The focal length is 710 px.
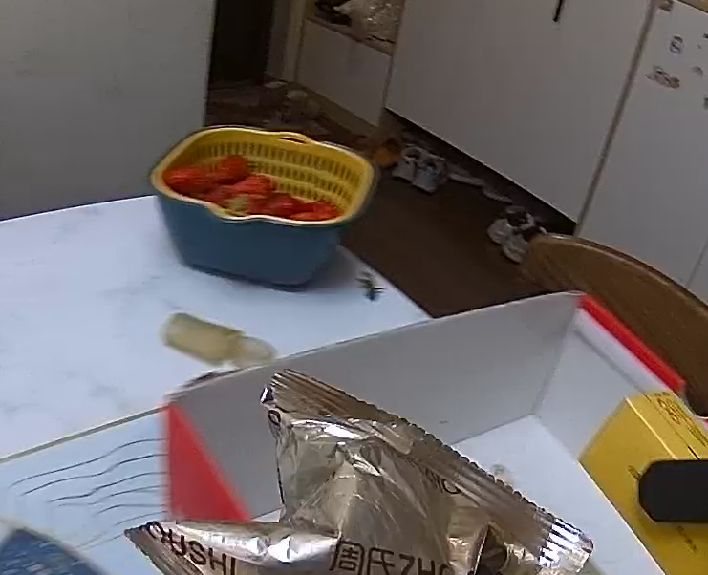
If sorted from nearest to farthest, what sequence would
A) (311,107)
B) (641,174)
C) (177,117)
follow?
(177,117)
(641,174)
(311,107)

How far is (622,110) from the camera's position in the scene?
2.000 m

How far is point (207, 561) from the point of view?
0.115 meters

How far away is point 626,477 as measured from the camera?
211 millimetres

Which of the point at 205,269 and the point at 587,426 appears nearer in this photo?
the point at 587,426

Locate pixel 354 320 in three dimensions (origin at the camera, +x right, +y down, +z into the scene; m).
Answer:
(0.000, 0.026, 0.574)

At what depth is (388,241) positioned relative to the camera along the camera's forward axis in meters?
2.314

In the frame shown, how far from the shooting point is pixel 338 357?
1.187 ft

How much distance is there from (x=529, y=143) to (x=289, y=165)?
1799 millimetres

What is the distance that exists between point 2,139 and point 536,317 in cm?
113.3

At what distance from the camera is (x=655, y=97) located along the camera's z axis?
189.7 centimetres

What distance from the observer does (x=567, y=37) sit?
6.861 feet

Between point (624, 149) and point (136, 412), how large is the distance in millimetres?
1910

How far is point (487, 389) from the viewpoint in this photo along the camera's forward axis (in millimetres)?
456

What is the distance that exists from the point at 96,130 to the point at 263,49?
2075 millimetres

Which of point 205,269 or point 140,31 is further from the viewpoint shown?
point 140,31

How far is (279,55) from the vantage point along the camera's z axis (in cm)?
323.6

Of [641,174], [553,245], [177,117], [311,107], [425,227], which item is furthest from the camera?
[311,107]

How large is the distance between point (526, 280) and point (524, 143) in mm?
1682

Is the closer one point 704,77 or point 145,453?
point 145,453

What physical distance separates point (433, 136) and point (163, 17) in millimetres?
1689

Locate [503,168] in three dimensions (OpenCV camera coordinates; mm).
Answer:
(512, -422, 2437)

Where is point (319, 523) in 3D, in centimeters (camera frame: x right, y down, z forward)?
(-0.6, 4.3, 12.5)
